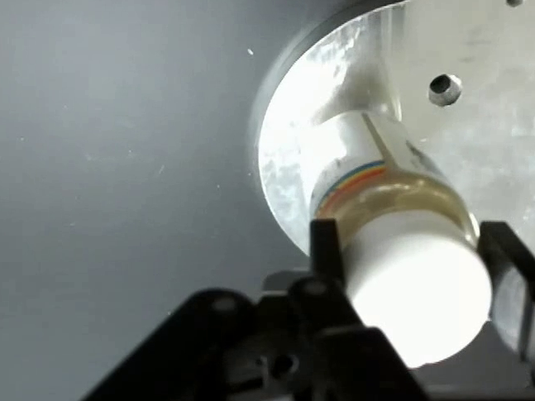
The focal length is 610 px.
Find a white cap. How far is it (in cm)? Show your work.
Location: (419, 283)
Edges: (374, 219), (460, 349)
Size in the image = √((460 - 374)² + (349 - 219)²) = 156 px
Real size ≈ 4.1 cm
Depth = focal length × real size / size in the image = 610 × 4.1 / 156 = 16.0 cm
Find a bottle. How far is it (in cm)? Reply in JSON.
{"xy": [375, 183], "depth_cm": 17.6}
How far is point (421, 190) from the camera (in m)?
0.170
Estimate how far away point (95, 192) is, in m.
0.303
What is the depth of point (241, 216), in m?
0.312
